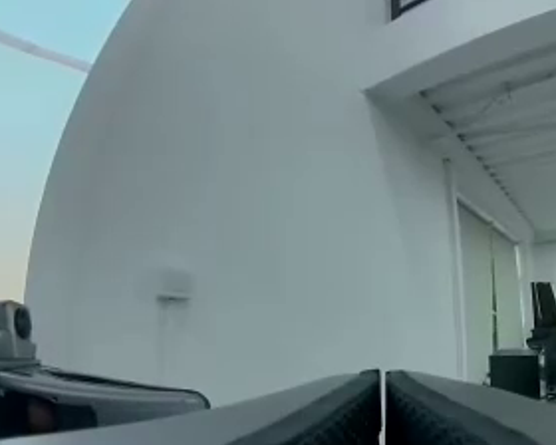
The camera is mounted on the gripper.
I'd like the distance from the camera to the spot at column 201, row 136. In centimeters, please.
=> 99.0 cm
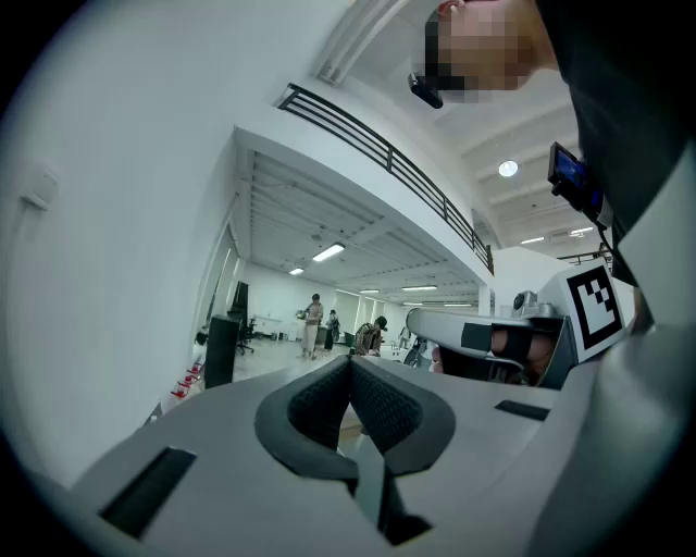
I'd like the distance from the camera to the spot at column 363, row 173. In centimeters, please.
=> 149.9 cm
